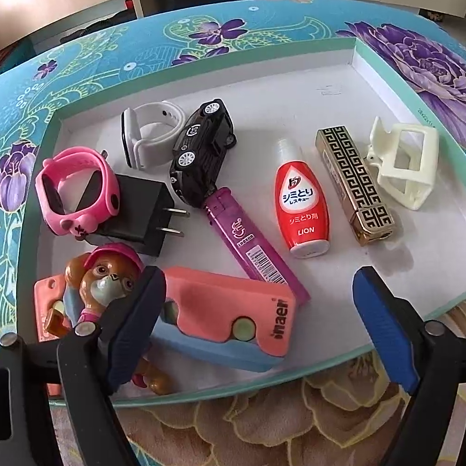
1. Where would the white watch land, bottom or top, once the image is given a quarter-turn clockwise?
Top.
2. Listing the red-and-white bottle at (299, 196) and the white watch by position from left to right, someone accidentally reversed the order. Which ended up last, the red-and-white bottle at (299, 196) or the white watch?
The white watch.
